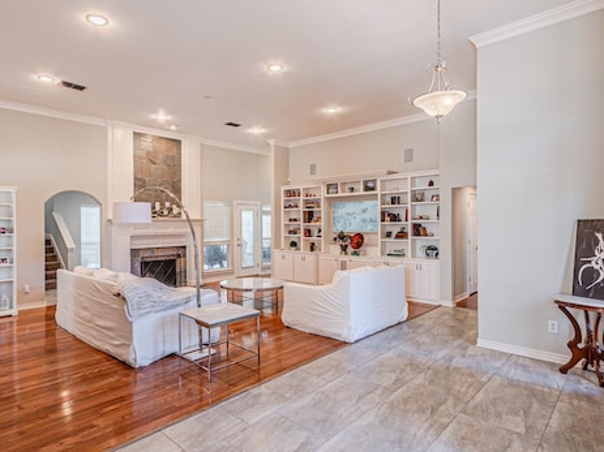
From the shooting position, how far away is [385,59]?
4.69 m

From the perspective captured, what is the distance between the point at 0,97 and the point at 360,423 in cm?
654

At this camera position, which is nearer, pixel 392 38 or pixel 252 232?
pixel 392 38

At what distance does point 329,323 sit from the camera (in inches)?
184

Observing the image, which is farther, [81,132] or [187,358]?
[81,132]

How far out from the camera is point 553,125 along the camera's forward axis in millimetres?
3994

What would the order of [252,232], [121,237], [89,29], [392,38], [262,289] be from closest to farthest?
1. [89,29]
2. [392,38]
3. [262,289]
4. [121,237]
5. [252,232]

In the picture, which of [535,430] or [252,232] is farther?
[252,232]

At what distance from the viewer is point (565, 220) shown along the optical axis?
13.0 ft

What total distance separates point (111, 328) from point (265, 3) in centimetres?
359

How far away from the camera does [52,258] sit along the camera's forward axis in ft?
25.5

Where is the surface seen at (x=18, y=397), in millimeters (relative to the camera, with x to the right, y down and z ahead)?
(-2387, 1453, 2909)

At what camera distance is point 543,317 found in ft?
13.5

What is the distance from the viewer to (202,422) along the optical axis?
2.66 meters

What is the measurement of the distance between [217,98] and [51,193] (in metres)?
3.29

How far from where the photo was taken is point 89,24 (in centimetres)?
345

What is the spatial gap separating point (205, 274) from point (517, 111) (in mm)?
6776

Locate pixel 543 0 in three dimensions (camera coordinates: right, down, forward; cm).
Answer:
(217, -206, 369)

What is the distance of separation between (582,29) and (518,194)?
1.61m

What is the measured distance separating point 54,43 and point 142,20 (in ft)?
3.87

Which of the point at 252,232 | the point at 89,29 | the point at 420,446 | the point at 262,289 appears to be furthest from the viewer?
the point at 252,232

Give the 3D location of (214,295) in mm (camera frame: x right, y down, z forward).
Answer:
(-1024, 798, 4240)

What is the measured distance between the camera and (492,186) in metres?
4.30
